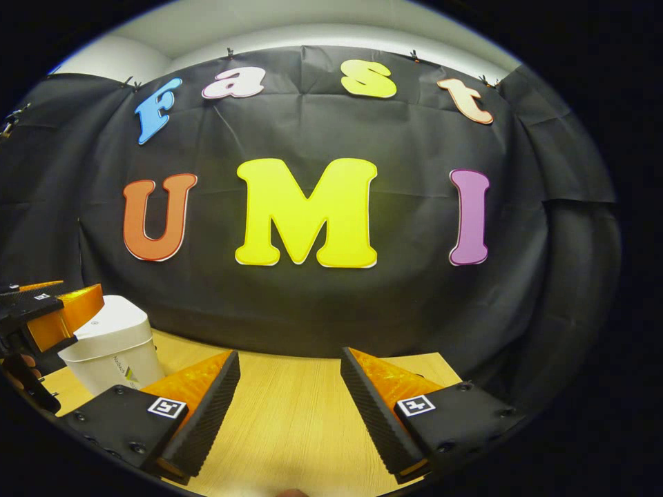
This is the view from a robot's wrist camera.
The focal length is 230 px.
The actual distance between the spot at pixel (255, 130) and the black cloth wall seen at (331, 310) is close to 72 cm.
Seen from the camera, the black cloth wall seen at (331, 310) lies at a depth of 66 cm.
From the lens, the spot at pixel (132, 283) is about 64 cm away.
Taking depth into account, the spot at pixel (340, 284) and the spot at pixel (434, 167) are 52 cm apart.
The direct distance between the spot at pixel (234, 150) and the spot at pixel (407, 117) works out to 62 cm.
